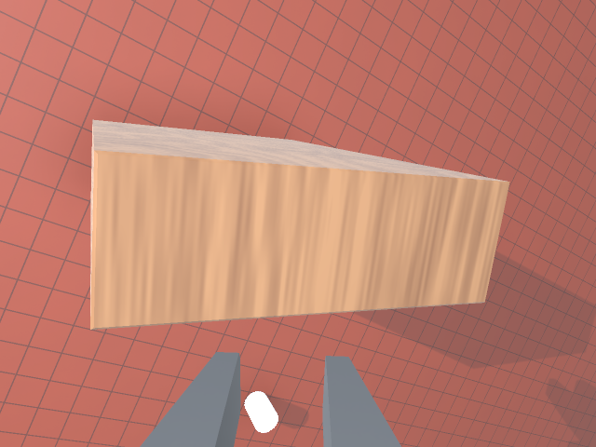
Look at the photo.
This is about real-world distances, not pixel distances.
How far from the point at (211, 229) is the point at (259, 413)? 27.5 cm
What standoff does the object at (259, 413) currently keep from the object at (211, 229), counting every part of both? 16.0 cm
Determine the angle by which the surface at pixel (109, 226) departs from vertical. 90 deg
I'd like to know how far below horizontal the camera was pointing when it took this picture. 63 deg
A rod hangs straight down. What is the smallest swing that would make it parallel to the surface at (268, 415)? 88 deg
